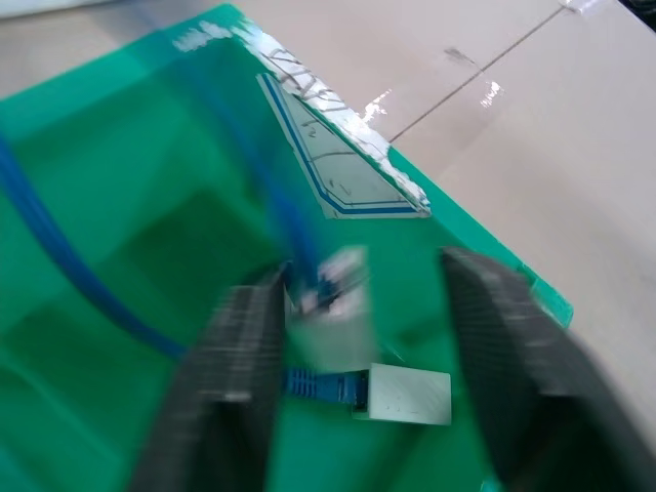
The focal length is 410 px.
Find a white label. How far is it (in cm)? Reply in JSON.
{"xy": [338, 164], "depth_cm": 14.2}
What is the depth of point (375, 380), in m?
0.158
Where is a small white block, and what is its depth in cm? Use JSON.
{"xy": [407, 395], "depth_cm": 15.8}
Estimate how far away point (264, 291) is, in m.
0.078
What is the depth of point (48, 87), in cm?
11.2
